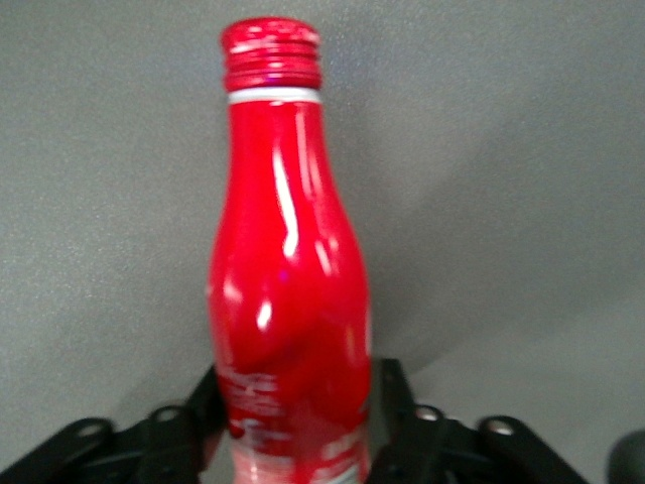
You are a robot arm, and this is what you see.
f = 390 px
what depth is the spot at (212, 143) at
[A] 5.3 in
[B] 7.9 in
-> [A] 5.3 in
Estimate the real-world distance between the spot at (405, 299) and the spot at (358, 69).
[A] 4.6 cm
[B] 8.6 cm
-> [B] 8.6 cm
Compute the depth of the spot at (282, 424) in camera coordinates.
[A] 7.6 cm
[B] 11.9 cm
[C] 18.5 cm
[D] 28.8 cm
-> [B] 11.9 cm
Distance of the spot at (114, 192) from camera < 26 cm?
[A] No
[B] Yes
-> [B] Yes
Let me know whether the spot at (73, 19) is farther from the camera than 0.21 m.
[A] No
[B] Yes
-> [A] No
